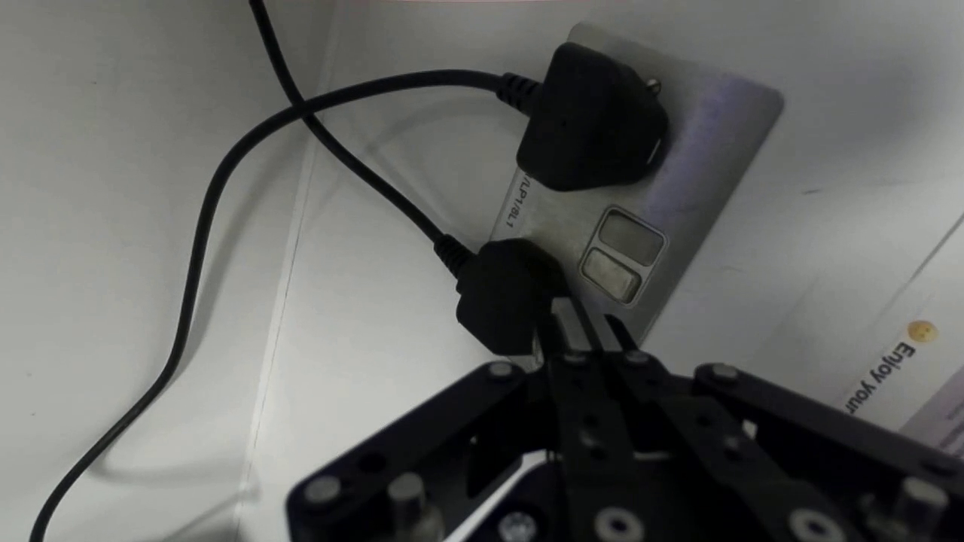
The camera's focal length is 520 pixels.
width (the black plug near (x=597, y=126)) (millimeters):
49
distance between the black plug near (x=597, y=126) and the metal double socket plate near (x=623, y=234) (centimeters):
5
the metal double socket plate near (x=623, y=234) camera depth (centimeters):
20
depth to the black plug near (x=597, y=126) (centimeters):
18
